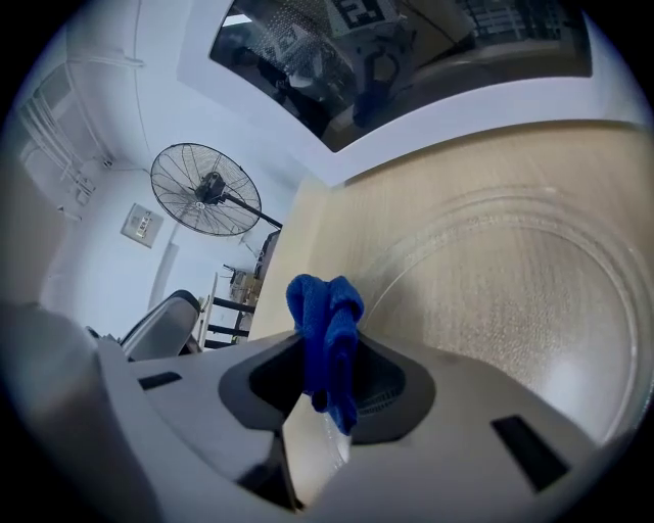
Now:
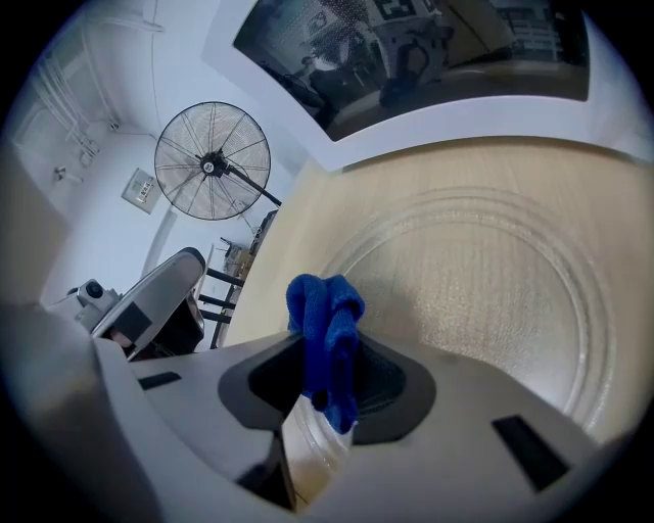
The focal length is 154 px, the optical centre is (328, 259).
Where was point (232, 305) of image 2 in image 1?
[244, 332]
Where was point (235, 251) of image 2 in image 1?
[240, 277]
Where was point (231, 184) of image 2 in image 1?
[228, 210]
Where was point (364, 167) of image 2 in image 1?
[369, 176]
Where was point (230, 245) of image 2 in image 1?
[234, 271]
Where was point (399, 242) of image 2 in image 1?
[434, 260]
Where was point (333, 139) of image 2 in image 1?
[333, 150]
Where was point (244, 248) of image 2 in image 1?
[249, 273]
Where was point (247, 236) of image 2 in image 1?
[250, 260]
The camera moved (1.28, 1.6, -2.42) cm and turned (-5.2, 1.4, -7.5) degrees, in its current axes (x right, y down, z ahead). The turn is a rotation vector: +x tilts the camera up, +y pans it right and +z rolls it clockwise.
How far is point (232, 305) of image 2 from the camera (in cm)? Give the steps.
Same point in image 1: (244, 332)
Lens distortion: too large to triangulate
Depth ≈ 168.9 cm
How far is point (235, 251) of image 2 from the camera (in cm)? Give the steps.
Same point in image 1: (240, 277)
Lens distortion: too large to triangulate
Depth ≈ 215.9 cm
